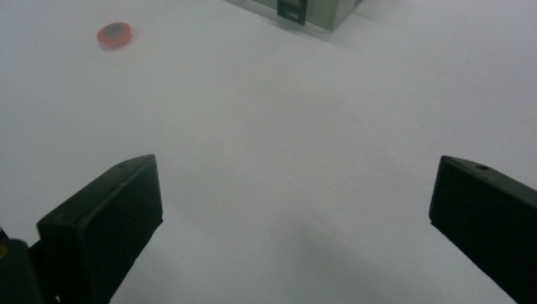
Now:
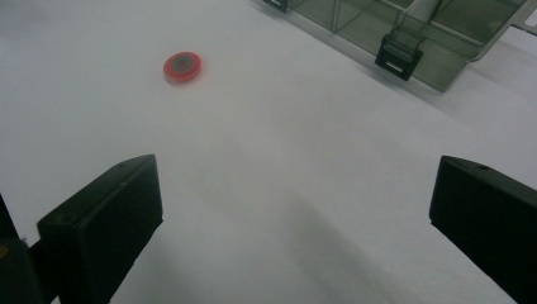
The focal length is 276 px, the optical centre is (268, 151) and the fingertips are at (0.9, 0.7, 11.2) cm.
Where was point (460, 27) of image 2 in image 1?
out of view
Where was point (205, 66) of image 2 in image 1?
[135, 31]
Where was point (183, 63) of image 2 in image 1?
[115, 31]
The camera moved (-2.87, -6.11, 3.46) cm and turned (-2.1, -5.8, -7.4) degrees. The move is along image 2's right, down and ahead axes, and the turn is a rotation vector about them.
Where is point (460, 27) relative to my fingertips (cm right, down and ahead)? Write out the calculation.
Match in image 1: out of view, so can't triangulate
Estimated depth ≈ 21.1 cm
Right of the camera ≈ 14.9 cm
Down from the camera ≈ -9.6 cm
Offset = (right, down, depth) - fingertips = (14.9, -9.6, 21.1) - (0.9, 0.7, 11.2) = (14.0, -10.3, 9.9) cm
Between the fingers? no
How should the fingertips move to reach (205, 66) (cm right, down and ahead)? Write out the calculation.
Match in image 1: (135, 31)
Lens distortion: small
Without the rotation = (135, 31) rotated by (2.1, 5.8, 7.4) degrees = (182, 10)
Parallax in y = 10 - 66 = -56 px
Pixels from centre = 10 - 151 = -141 px
Depth = (focal length * move down - pixels from centre * move ahead) / parallax = (276 * (-6.11) - (-141) * 3.46) / (-56) = (-1686.36 - (-487.86)) / (-56) = -1198.5 / (-56) = 21.4 cm
Right of the camera = (x - centre x) * depth / focal length = (205 - 268) * 21.4 / 276 = -4.9 cm
Down from the camera = (y - centre y) * depth / focal length = (66 - 151) * 21.4 / 276 = -6.6 cm
Offset = (right, down, depth) - fingertips = (-4.9, -6.6, 21.4) - (0.9, 0.7, 11.2) = (-5.8, -7.3, 10.2) cm
Between the fingers? no
